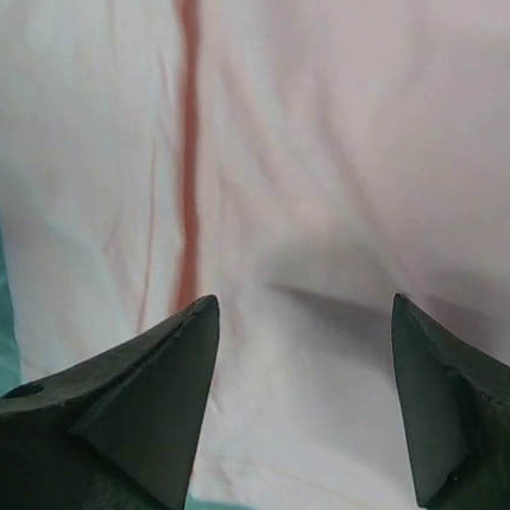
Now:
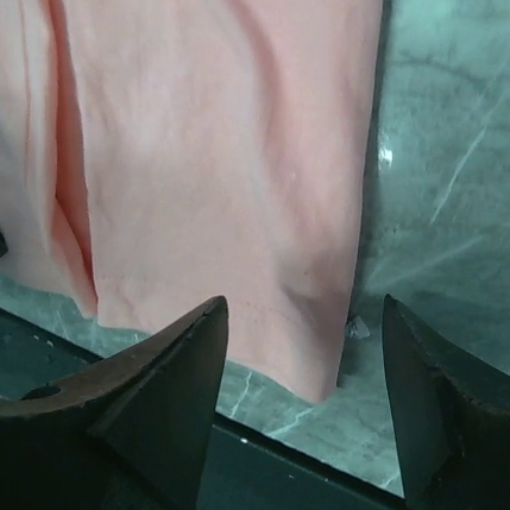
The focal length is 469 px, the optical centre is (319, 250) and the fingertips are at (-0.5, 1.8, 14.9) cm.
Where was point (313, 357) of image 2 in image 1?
out of view
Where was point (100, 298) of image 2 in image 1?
[197, 474]
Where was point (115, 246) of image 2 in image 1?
[221, 429]
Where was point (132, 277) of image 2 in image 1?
[235, 458]
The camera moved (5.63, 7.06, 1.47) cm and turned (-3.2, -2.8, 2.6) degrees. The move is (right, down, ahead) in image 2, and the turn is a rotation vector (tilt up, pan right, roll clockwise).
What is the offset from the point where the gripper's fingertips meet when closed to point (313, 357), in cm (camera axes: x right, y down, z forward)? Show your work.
Same point in image 1: out of view, so can't triangulate
Depth ≈ 16.9 cm
Right of the camera = (x − centre x) × depth / focal length = (313 − 319) × 16.9 / 469 = -0.2 cm
Down from the camera = (y − centre y) × depth / focal length = (357 − 250) × 16.9 / 469 = 3.9 cm
Offset = (right, down, depth) − fingertips = (-0.2, 3.9, 16.9) − (-0.5, 1.8, 14.9) = (0.3, 2.1, 2.0) cm
Between the fingers? no
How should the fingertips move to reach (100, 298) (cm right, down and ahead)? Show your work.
Same point in image 1: (197, 474)
Lens distortion: small
With the camera's turn undone = (197, 474) rotated by (3.2, 2.8, -2.6) degrees = (233, 445)
Disparity in y = 445 − 298 = 147 px
Pixels from centre = 445 − 250 = 195 px
Depth = (focal length × move down − pixels from centre × move ahead) / disparity = (469 × 7.06 − 195 × 1.47) / 147 = (3311.14 − 286.65) / 147 = 3024.49 / 147 = 20.6 cm
Right of the camera = (x − centre x) × depth / focal length = (100 − 319) × 20.6 / 469 = -9.6 cm
Down from the camera = (y − centre y) × depth / focal length = (298 − 250) × 20.6 / 469 = 2.1 cm
Offset = (right, down, depth) − fingertips = (-9.6, 2.1, 20.6) − (-0.5, 1.8, 14.9) = (-9.1, 0.3, 5.7) cm
Between the fingers? no
